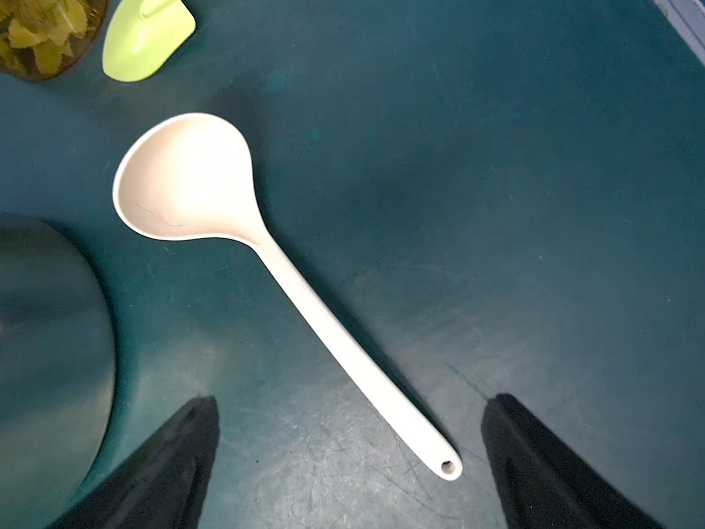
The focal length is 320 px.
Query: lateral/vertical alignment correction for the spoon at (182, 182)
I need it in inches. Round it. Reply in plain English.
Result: Adjust 4 inches left and 1 inch up.
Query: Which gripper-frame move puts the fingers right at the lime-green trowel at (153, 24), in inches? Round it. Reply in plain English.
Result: About 7 inches left, 5 inches up and 10 inches forward.
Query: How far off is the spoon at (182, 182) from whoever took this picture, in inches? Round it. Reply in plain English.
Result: Estimated at 9 inches.
